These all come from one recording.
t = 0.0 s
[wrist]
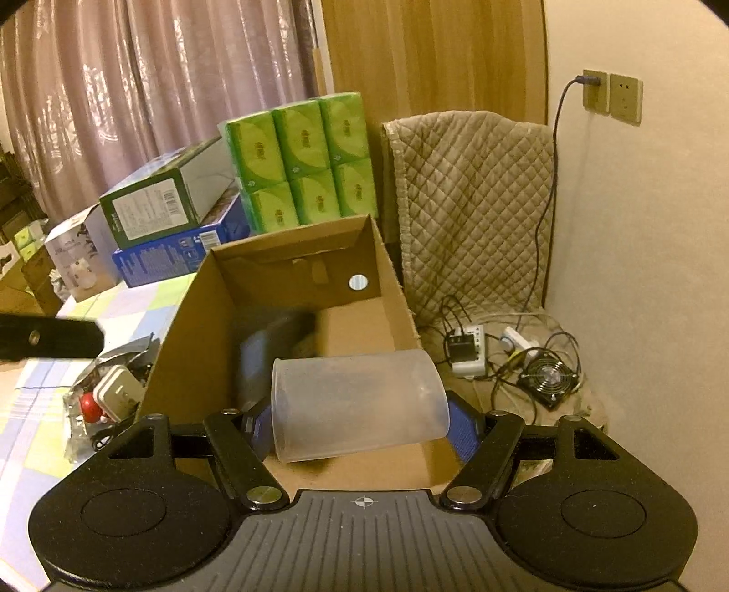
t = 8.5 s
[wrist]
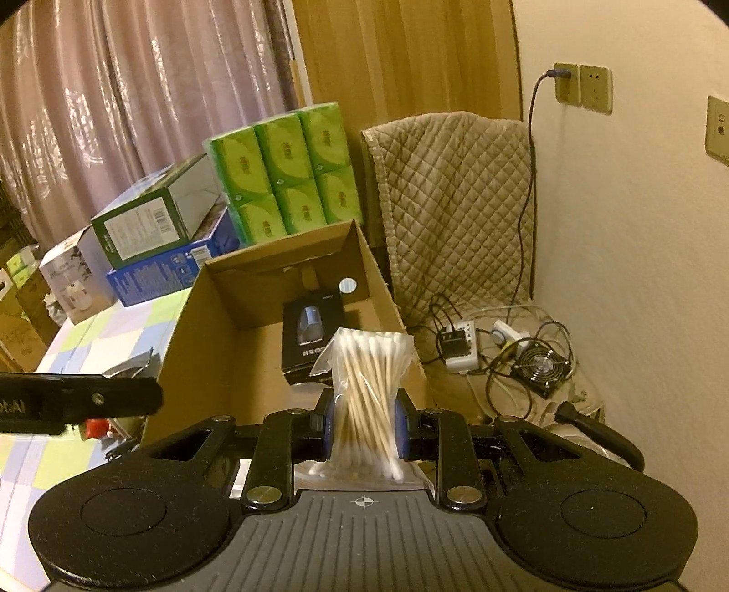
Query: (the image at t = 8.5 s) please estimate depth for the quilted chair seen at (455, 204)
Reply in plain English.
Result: Judging by eye, the quilted chair seen at (455, 204) is 0.748 m from the camera.
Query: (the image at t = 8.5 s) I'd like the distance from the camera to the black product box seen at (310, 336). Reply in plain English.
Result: The picture puts the black product box seen at (310, 336) at a depth of 0.395 m.
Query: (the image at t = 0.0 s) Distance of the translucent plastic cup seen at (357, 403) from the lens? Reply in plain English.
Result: The camera is separated from the translucent plastic cup seen at (357, 403) by 0.120 m.
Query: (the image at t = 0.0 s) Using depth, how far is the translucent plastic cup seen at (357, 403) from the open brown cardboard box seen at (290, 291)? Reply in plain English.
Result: The distance separating the translucent plastic cup seen at (357, 403) and the open brown cardboard box seen at (290, 291) is roughly 0.356 m.
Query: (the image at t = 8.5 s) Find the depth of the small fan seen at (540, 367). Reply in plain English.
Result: The camera depth at the small fan seen at (540, 367) is 0.694 m.
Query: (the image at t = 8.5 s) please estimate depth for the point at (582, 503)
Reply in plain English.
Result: Seen from the camera, the point at (582, 503) lies at a depth of 0.047 m.
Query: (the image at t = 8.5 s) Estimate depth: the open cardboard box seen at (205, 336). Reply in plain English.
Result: Relative to the camera, the open cardboard box seen at (205, 336) sits at a depth of 0.373 m.
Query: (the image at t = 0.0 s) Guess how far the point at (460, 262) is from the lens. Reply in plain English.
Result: The camera sees the point at (460, 262) at a depth of 0.794 m.
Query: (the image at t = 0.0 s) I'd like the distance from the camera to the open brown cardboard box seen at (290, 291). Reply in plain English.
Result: The open brown cardboard box seen at (290, 291) has a depth from the camera of 0.456 m.
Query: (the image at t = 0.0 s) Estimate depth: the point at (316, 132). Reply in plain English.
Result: The depth of the point at (316, 132) is 0.535 m.
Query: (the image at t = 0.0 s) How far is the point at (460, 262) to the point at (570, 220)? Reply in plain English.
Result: The direct distance between the point at (460, 262) and the point at (570, 220) works out to 0.298 m.
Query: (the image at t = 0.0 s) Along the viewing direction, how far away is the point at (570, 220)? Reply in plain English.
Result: The distance between the lens and the point at (570, 220) is 0.686 m.
